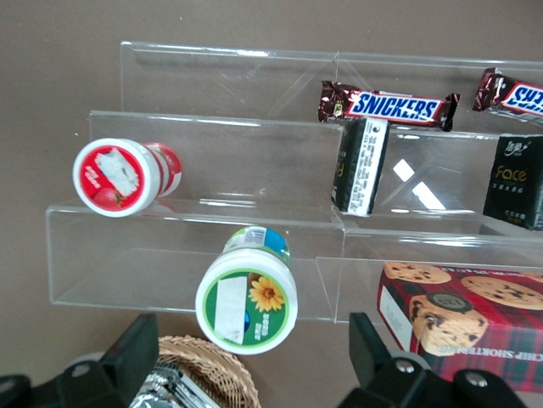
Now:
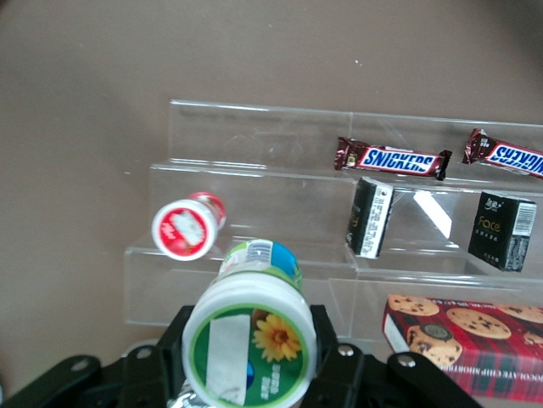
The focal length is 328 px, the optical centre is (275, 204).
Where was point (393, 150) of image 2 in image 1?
[388, 94]
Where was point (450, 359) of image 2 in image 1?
[471, 337]
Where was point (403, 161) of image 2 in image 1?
[400, 108]
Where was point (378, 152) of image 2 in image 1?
[370, 97]
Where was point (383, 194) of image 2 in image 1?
[375, 130]
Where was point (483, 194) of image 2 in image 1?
[501, 139]
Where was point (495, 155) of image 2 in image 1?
[513, 97]
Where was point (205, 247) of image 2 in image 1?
[141, 199]
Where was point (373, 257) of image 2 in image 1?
[364, 214]
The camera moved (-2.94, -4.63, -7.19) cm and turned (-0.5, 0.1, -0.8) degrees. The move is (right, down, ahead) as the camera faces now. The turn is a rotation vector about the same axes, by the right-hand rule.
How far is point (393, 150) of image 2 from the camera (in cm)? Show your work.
Match in image 1: (388, 94)
Lens distortion: small
Without the rotation = (388, 94) rotated by (0.5, -0.1, 0.8) degrees = (389, 92)
Parallax in y = 92 - 150 = -58 px
Pixels from centre = 92 - 204 = -112 px
Depth = (focal length * move down - pixels from centre * move ahead) / parallax = (328 * (-4.63) - (-112) * (-7.19)) / (-58) = (-1518.64 - 805.28) / (-58) = -2323.92 / (-58) = 40.1 cm
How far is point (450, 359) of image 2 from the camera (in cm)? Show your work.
Match in image 1: (471, 337)
Lens distortion: small
Without the rotation = (471, 337) rotated by (0.5, -0.1, 0.8) degrees = (468, 336)
Parallax in y = 336 - 359 = -23 px
Pixels from centre = 336 - 204 = 132 px
Depth = (focal length * move down - pixels from centre * move ahead) / parallax = (328 * (-4.63) - 132 * (-7.19)) / (-23) = (-1518.64 - (-949.08)) / (-23) = -569.56 / (-23) = 24.8 cm
